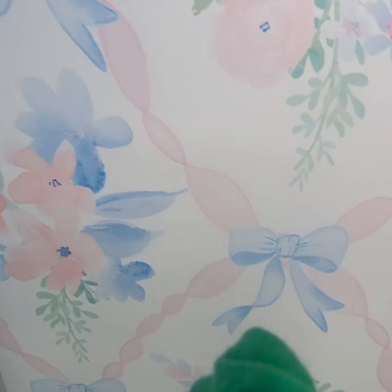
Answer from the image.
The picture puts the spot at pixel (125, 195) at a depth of 17.1 in.
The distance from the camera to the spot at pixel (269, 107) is 14.9 in.
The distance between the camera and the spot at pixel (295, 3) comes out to 13.5 in.
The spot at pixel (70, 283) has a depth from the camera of 19.3 in.
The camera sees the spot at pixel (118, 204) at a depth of 17.4 in.
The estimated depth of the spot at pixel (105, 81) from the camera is 15.5 in.
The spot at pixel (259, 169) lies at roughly 15.9 in from the camera.
